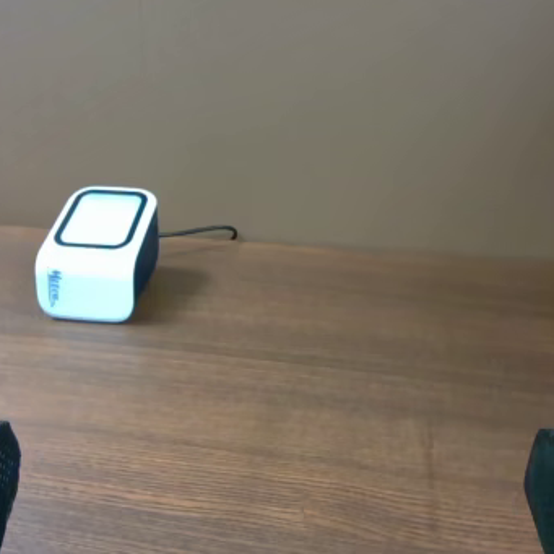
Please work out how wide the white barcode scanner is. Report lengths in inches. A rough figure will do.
4 inches
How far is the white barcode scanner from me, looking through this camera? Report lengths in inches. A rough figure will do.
18 inches
